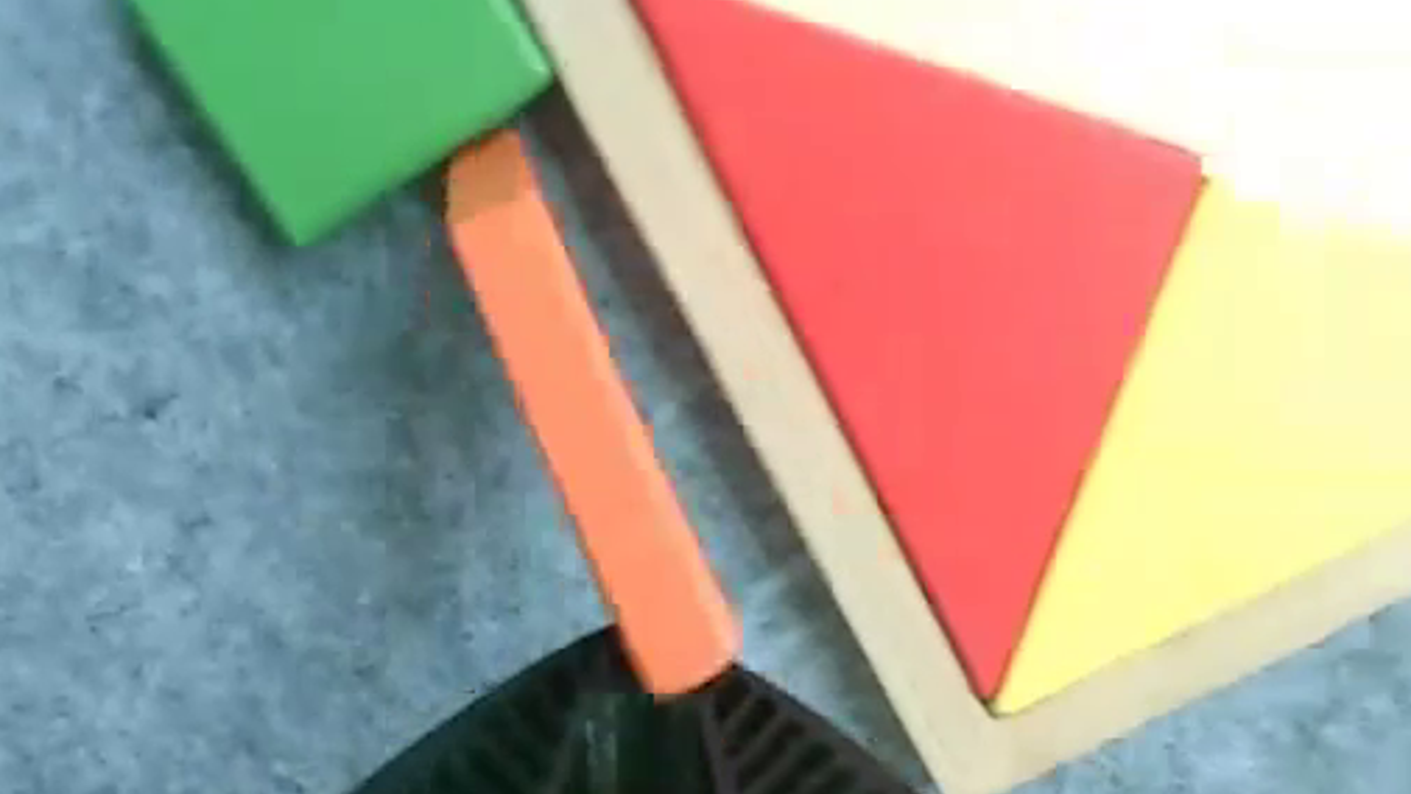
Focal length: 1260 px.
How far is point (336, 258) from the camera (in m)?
0.149
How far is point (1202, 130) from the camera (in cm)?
14.5
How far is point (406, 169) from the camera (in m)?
0.138
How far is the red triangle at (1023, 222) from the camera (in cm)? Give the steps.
True size ≈ 4.6 cm
Endpoints: (800, 335), (1172, 148)
Size in pixels = sqrt((1172 - 800)^2 + (335 - 148)^2) = 416 px
Depth = focal length * true size / size in pixels = 1260 * 4.6 / 416 = 13.9 cm
